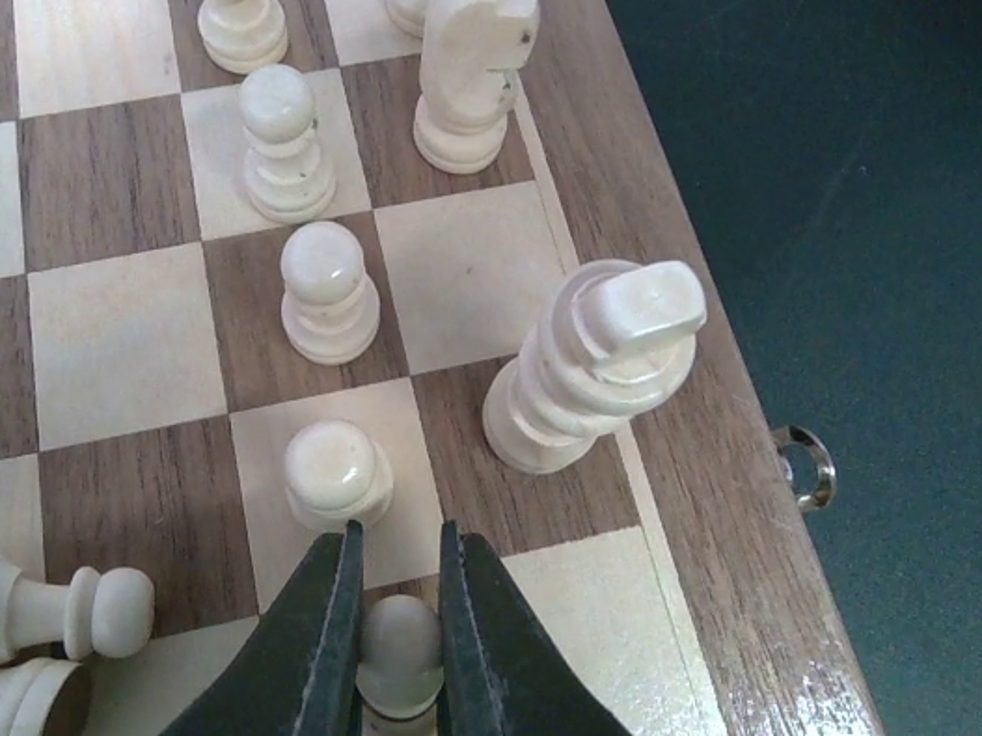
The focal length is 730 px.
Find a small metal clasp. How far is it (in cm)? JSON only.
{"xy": [789, 436], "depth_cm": 12.4}
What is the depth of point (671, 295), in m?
0.07
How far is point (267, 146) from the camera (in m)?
0.11
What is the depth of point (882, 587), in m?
0.13
